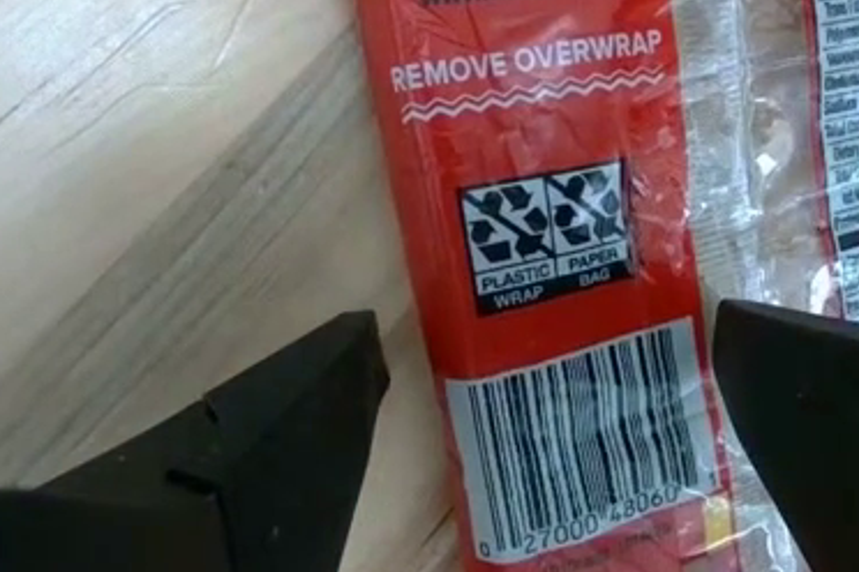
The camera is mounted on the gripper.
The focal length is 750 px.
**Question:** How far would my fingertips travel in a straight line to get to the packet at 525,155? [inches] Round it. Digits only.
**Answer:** 1

